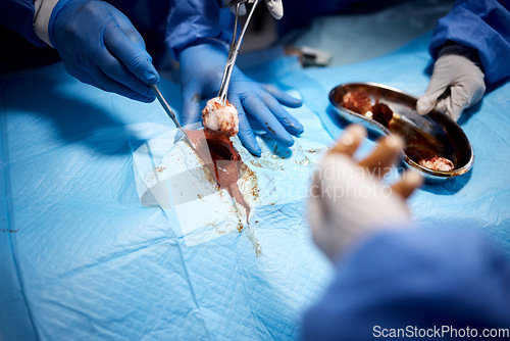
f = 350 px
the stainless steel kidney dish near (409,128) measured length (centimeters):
22.6
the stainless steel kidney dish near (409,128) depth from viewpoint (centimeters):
52.1
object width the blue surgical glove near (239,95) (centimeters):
10.4
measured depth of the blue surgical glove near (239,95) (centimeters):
48.1
